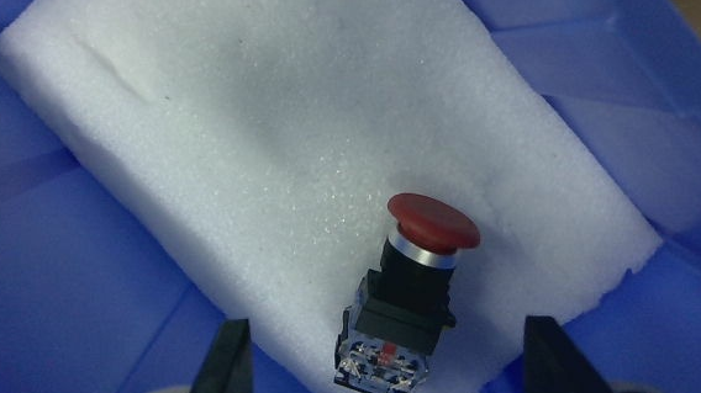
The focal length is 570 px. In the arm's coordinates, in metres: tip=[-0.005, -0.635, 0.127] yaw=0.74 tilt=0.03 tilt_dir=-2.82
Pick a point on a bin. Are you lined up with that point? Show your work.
Bin: at (72, 317)
Where the gripper would land: (377, 259)
Offset right in the image ≈ -0.103 m
Offset up in the image ≈ -0.003 m
Image right, in the arm's axes = (cos(yaw), sin(yaw)) = (cos(0.74), sin(0.74)) = (0.738, 0.674)
Image up, in the arm's axes = (-sin(yaw), cos(yaw)) = (-0.674, 0.738)
Move = offset right · image right + offset up · image up = -0.103 · (0.738, 0.674) + (-0.003) · (-0.674, 0.738) = (-0.074, -0.072) m
New position = tip + move = (-0.005, -0.635) + (-0.074, -0.072) = (-0.079, -0.707) m
Distance to move = √((-0.074)² + (-0.072)²) = 0.103 m
Lined up (within 0.02 m)? 0.103 ≥ 0.02, so no
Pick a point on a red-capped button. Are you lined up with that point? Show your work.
Red-capped button: at (431, 222)
Where the gripper would land: (377, 259)
Offset right in the image ≈ 0.020 m
Offset up in the image ≈ 0.018 m
Image right, in the arm's axes = (cos(yaw), sin(yaw)) = (cos(0.74), sin(0.74)) = (0.738, 0.674)
Image up, in the arm's axes = (-sin(yaw), cos(yaw)) = (-0.674, 0.738)
Move = offset right · image right + offset up · image up = 0.020 · (0.738, 0.674) + 0.018 · (-0.674, 0.738) = (0.003, 0.027) m
New position = tip + move = (-0.005, -0.635) + (0.003, 0.027) = (-0.002, -0.608) m
Distance to move = √(0.003² + 0.027²) = 0.027 m
Lined up (within 0.02 m)? 0.027 ≥ 0.02, so no
